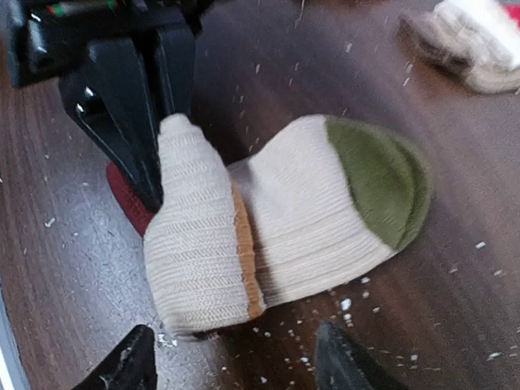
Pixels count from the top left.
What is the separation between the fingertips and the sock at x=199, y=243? 3.8 centimeters, roughly.
